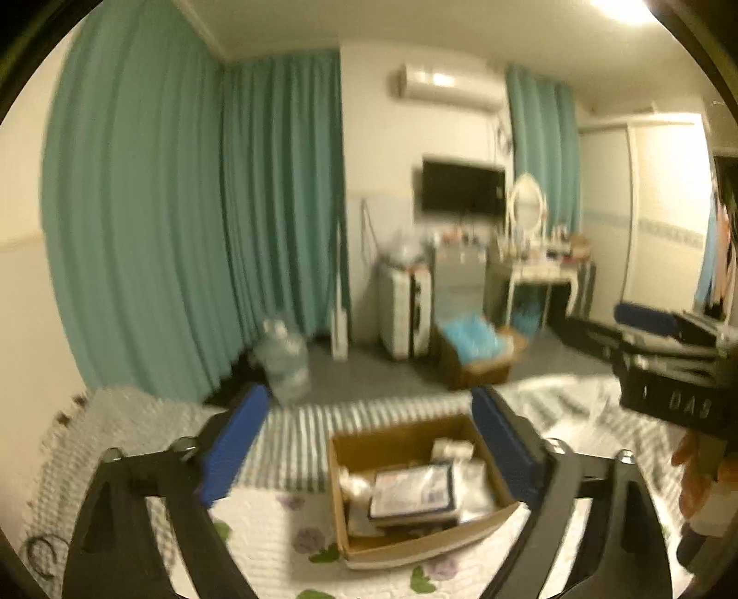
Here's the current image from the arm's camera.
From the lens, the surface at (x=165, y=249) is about 109.8 cm away.
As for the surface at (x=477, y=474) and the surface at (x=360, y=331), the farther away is the surface at (x=360, y=331).
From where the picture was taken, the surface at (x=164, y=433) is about 44.7 cm away.
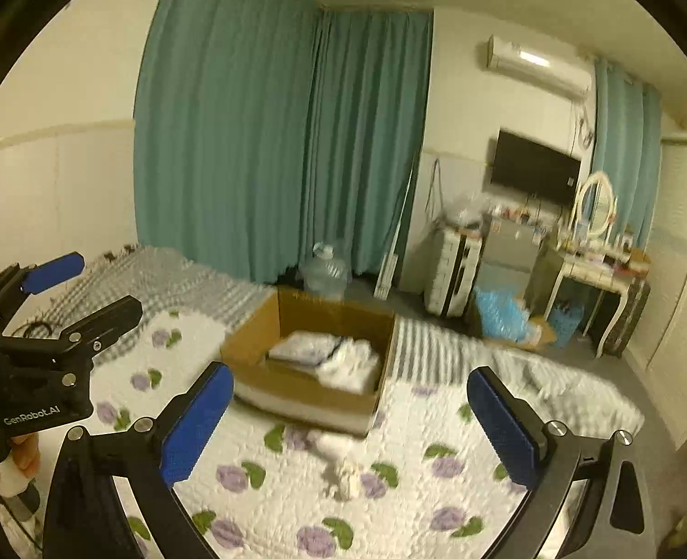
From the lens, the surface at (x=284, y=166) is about 190.5 cm away.
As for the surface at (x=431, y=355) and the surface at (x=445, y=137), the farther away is the surface at (x=445, y=137).
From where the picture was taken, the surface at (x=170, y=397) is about 38.0 cm away.
